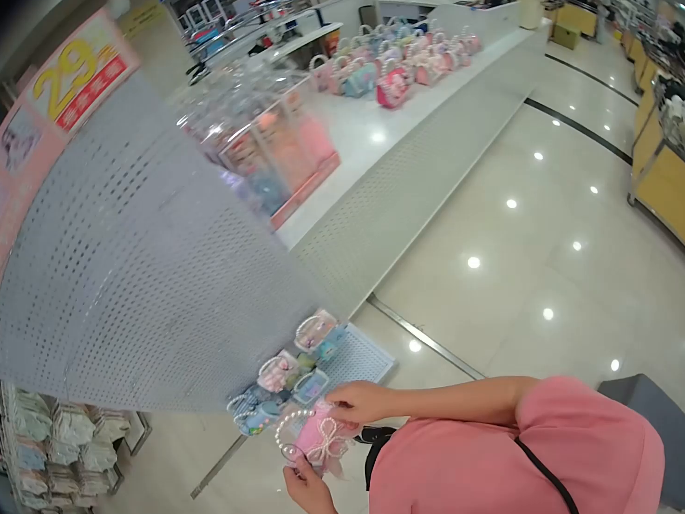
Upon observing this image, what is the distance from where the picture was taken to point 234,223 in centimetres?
54.2

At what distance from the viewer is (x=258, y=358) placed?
86.9 cm

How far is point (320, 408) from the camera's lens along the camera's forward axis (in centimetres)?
46.7

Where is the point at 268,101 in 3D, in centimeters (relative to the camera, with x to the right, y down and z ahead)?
(-18.8, -38.5, 61.2)

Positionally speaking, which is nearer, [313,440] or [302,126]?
[313,440]

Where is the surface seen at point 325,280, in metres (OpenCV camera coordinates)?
(-0.061, 0.084, 1.042)

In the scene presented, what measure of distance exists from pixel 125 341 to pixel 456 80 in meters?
1.431

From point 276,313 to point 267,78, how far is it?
66.6cm

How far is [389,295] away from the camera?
1.713 m

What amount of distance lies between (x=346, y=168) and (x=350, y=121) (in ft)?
0.890

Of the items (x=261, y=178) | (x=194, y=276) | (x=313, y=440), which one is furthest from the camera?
(x=261, y=178)

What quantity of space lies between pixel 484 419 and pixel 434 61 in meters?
1.228

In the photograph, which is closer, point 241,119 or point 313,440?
point 313,440

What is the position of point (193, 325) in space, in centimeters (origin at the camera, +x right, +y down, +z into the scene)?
(-34.7, 14.9, 57.8)

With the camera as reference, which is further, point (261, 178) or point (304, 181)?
point (304, 181)

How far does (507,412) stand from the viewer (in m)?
0.322

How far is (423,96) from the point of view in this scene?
96.7cm

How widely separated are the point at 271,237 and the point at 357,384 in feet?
1.319

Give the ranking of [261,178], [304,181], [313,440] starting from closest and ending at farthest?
[313,440], [261,178], [304,181]

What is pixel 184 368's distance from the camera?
60.3 centimetres

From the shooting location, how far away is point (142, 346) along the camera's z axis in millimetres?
467

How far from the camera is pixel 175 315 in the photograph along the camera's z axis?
0.520m

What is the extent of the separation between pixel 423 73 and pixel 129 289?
47.82 inches
